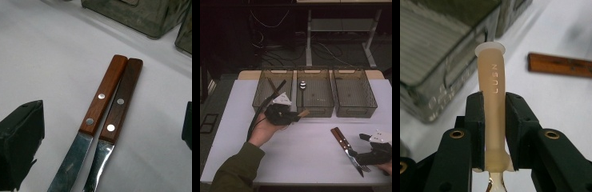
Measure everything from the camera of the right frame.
Camera distance of the spot at 521,65? Round it.
26 cm
At what distance from the camera does the pale plastic utensil handle at 492,86 appear? Round it.
9 cm
What's the camera's distance to the spot at 528,68? Round it.
26 cm
distance from camera to the spot at 474,128? Round it.
7 cm
Is the spot at 520,141 less than 12 cm from the camera? Reply YES or NO.
YES
Would you say the spot at 472,60 or the spot at 576,97 is farther from the camera?
the spot at 576,97
What's the camera's distance to the spot at 438,112? Round it.
18 cm
Estimate the distance that separates the spot at 438,112 and the pale plastic utensil handle at 492,86. Round it.
12 cm
